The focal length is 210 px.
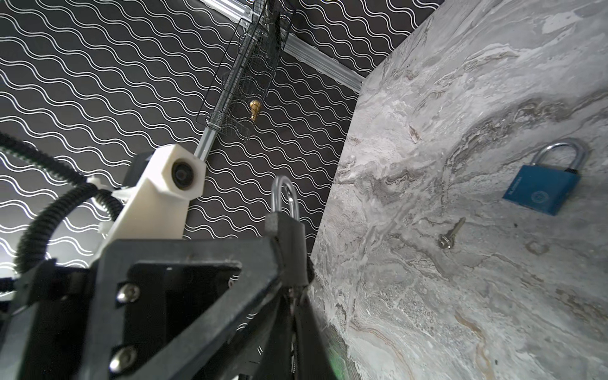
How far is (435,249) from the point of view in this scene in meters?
0.27

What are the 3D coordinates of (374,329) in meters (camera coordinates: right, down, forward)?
(0.119, 0.201, 0.313)

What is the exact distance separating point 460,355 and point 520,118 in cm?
24.1

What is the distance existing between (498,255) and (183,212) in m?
0.29

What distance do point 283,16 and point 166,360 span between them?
766mm

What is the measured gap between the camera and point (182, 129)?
598mm

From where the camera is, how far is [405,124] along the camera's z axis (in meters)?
0.42

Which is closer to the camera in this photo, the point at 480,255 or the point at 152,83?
the point at 480,255

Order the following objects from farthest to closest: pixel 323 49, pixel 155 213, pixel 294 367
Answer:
pixel 323 49 → pixel 155 213 → pixel 294 367

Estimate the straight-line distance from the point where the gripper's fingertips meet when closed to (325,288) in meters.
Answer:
0.42

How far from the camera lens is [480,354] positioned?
194 mm

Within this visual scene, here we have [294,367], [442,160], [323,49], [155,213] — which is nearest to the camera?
[294,367]

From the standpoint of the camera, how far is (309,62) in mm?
740

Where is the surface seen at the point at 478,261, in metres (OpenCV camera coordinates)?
(0.193, 0.075, 0.221)

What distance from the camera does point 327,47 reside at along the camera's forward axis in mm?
704

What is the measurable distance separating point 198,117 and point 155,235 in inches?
21.65

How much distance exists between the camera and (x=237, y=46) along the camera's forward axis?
2.186ft

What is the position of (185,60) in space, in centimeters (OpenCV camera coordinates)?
(-31.4, -34.1, 62.1)

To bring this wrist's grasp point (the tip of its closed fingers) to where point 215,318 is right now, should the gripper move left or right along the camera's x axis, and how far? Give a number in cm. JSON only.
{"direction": "left", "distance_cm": 2.7}

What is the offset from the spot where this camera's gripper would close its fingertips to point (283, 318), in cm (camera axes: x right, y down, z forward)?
(-0.2, -0.6, -1.8)

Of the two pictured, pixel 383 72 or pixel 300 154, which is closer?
pixel 383 72

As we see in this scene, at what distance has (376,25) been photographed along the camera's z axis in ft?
1.92

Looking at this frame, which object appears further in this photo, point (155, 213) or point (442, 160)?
point (442, 160)

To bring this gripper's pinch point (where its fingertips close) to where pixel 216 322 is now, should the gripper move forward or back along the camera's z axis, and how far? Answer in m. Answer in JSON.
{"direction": "back", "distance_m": 0.020}

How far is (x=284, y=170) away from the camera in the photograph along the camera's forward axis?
2.239 feet

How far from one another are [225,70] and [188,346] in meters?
0.71

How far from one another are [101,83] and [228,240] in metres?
0.72
